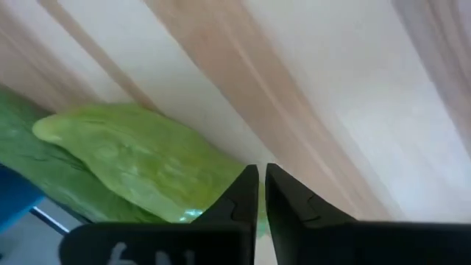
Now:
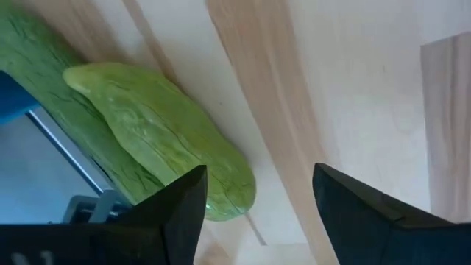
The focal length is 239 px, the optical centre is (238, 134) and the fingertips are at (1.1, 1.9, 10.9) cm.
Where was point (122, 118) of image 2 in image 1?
[101, 154]
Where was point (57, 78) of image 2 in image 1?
[29, 138]
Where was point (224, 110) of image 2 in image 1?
[212, 122]
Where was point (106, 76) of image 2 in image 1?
[76, 116]
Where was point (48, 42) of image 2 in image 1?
[13, 107]
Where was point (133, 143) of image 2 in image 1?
[121, 181]
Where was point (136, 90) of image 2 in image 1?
[112, 122]
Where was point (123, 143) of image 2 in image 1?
[110, 186]
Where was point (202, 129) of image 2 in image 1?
[193, 146]
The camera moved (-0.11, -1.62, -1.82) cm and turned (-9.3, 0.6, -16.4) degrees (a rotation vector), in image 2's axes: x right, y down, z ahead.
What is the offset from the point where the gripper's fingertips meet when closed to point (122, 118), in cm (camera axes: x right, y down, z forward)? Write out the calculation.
Match in image 1: (101, 154)
Lens distortion: small
With the camera's turn undone = (101, 154) rotated by (9.3, -0.6, 16.4) degrees = (101, 75)
Disparity in y = 75 - 118 = -43 px
Pixels from centre = 75 - 134 = -59 px
Depth = (focal length * move down - pixels from centre * move ahead) / disparity = (239 * (-1.62) - (-59) * (-1.82)) / (-43) = (-387.18 - 107.38) / (-43) = -494.56 / (-43) = 11.5 cm
Right of the camera = (x - centre x) * depth / focal length = (122 - 238) * 11.5 / 239 = -5.6 cm
Down from the camera = (y - centre y) * depth / focal length = (118 - 134) * 11.5 / 239 = -0.8 cm
From the fingertips = (right, down, depth) - fingertips = (-5.6, -0.8, 11.5) - (1.1, 1.9, 10.9) = (-6.7, -2.7, 0.6) cm
Would the fingertips close on that exact spot? no
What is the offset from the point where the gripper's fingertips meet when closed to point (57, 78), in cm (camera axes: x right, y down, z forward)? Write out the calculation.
Match in image 1: (29, 138)
Lens distortion: small
With the camera's turn undone = (29, 138) rotated by (9.3, -0.6, 16.4) degrees = (31, 37)
Disparity in y = 37 - 78 = -41 px
Pixels from centre = 37 - 134 = -97 px
Depth = (focal length * move down - pixels from centre * move ahead) / disparity = (239 * (-1.62) - (-97) * (-1.82)) / (-41) = (-387.18 - 176.54) / (-41) = -563.72 / (-41) = 13.7 cm
Right of the camera ~ -10.5 cm
Down from the camera ~ -3.3 cm
From the fingertips = (right, down, depth) - fingertips = (-10.5, -3.3, 13.7) - (1.1, 1.9, 10.9) = (-11.6, -5.2, 2.8) cm
Would the fingertips close on that exact spot? no
